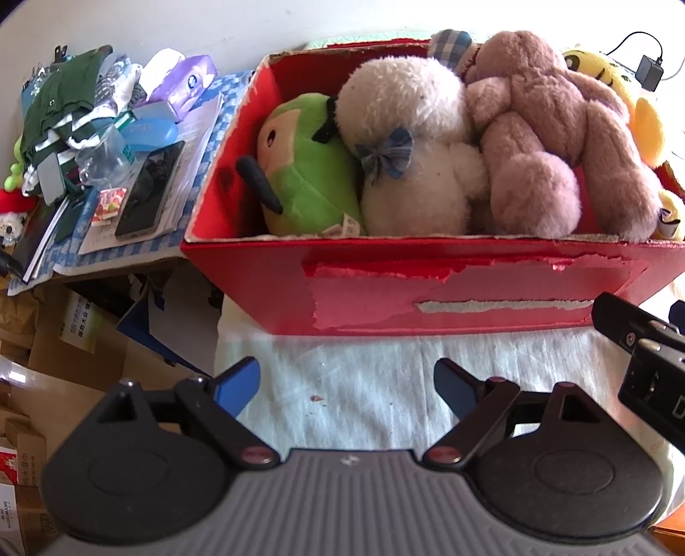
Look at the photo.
From the camera, how far is point <456, 140>? In mm, please.
About 138 millimetres
How far is it from point <511, 480> over to point <456, 140>? In mm, please.
About 143 millimetres
From where this photo was taken, how far away is point <506, 152>? In mm, please.
About 120 millimetres
Which one is closer to the lens, point <511, 480> or point <100, 132>, in this image?
Point <511, 480>
Does point <339, 337> lie farther from the camera than point <206, 52>?
Nope
